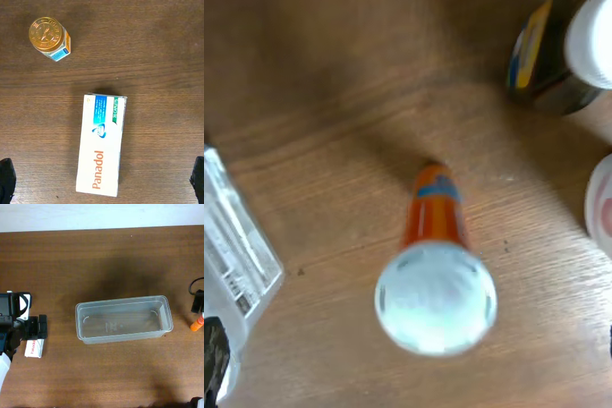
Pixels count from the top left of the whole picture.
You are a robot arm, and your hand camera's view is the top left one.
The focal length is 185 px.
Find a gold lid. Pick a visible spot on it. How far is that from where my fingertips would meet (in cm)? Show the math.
Where the fingertips would meet: at (103, 167), depth ~ 9.5 cm
Gold lid: at (49, 37), depth ~ 20.9 cm
Ahead = object depth - fingertip depth = 20.9 - 9.5 = 11.4 cm
Right of the fingertips ~ -6.2 cm
Down from the fingertips ~ -10.8 cm
Total distance = sqrt(ahead**2 + right**2 + down**2) = sqrt(11.4**2 + (-6.2)**2 + (-10.8)**2) = 16.9 cm
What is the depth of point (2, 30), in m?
0.266
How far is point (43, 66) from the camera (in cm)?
26.0
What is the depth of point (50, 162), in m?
0.254
